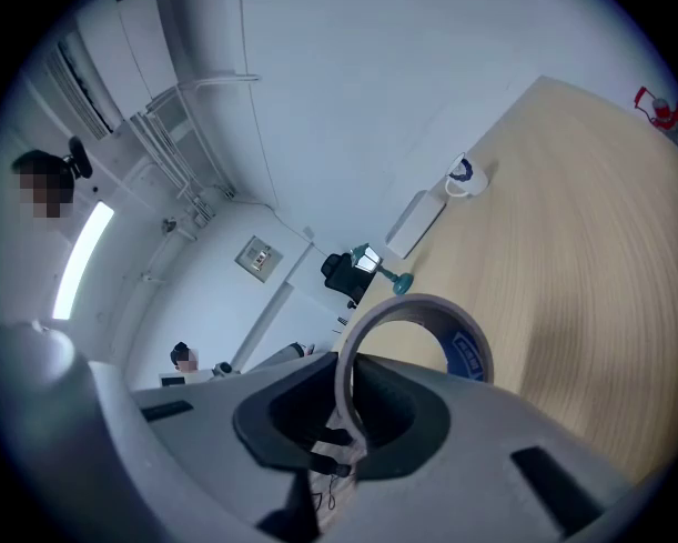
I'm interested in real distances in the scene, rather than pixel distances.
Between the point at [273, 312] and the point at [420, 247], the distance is 6.8 feet.
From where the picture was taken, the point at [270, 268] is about 7.3 feet away.
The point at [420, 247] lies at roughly 1.7 feet from the camera.
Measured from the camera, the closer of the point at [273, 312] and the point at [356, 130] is the point at [356, 130].
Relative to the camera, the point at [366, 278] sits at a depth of 7.0 feet.
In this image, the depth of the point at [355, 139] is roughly 2.6 feet.
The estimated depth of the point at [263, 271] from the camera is 7.2 feet.
